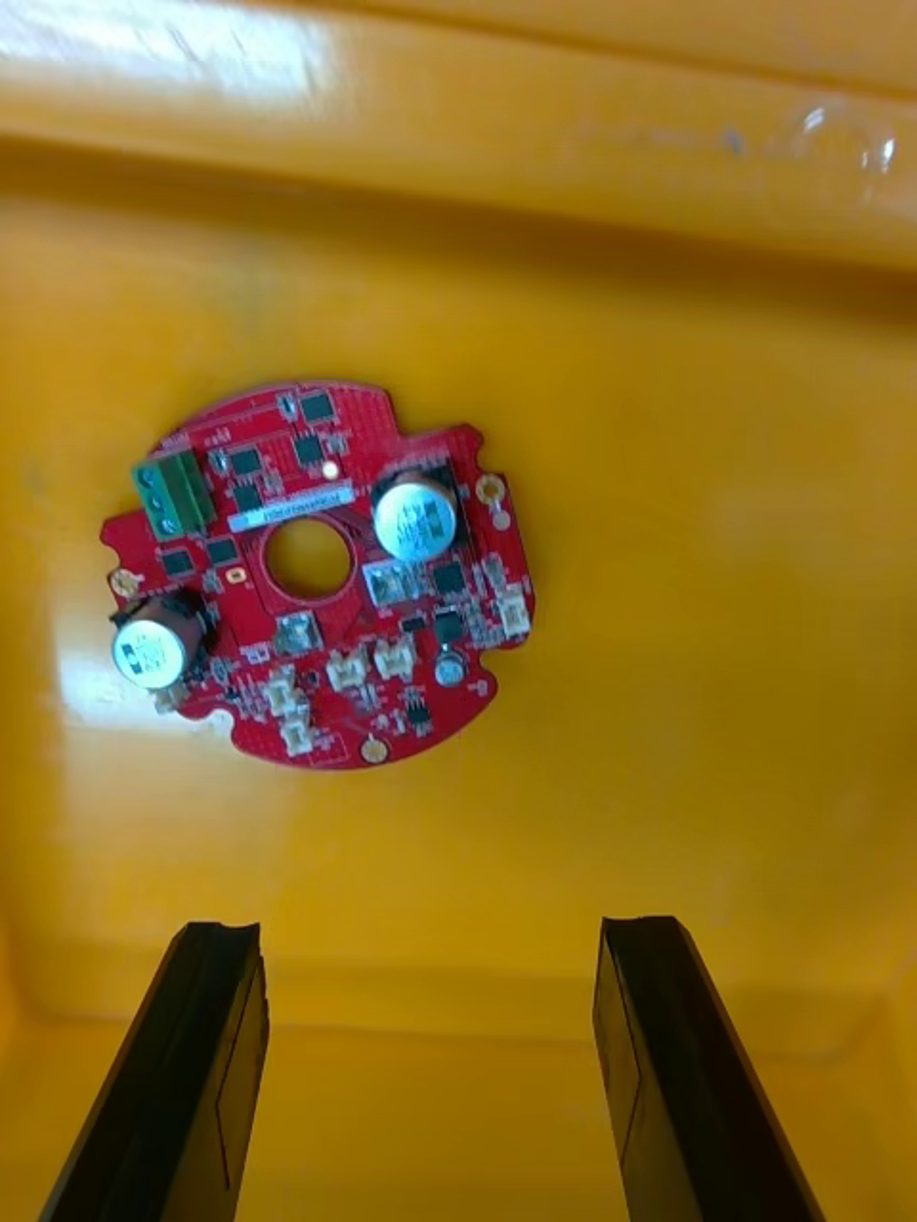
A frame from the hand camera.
The span of the round red circuit board from edge to edge is 9 cm.
The photo places the round red circuit board at a depth of 17 cm.
